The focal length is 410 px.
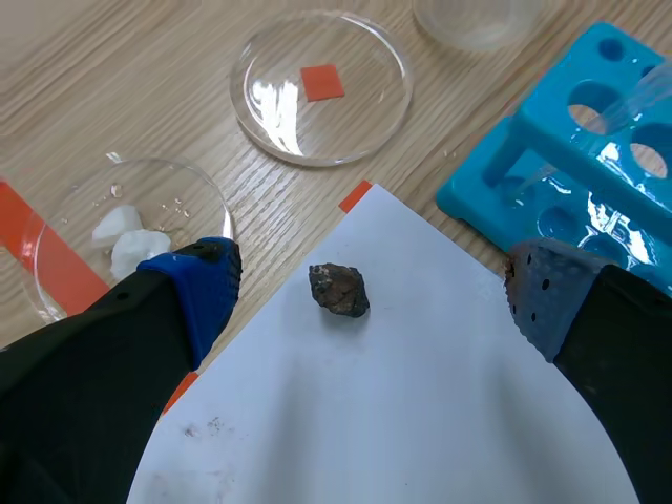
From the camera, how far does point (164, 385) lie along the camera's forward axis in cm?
9.0

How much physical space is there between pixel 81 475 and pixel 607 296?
0.101m

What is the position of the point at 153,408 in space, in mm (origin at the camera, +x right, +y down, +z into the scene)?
(-39, 32, 87)

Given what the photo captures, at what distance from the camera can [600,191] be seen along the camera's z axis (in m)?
0.123

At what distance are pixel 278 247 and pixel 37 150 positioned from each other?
13.3 cm

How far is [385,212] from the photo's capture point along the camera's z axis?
19.3cm

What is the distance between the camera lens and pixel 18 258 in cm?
18.7

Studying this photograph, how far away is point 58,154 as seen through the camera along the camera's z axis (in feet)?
0.664

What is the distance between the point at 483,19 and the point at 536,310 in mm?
194

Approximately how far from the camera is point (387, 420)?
16.6 cm

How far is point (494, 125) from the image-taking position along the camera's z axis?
20.7cm

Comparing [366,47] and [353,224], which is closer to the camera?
[353,224]

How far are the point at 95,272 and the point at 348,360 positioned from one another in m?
0.120

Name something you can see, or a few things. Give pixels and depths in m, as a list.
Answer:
- small dark brown mineral [338, 289]: 0.161 m
- red tag [320, 85]: 0.213 m
- white paper sheet [420, 421]: 0.166 m

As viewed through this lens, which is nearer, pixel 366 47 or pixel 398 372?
pixel 398 372

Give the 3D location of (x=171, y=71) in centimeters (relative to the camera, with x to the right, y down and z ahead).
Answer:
(-8.9, -9.9, 21.7)

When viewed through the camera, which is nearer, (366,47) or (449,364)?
(449,364)

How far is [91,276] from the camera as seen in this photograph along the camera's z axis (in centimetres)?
18.4
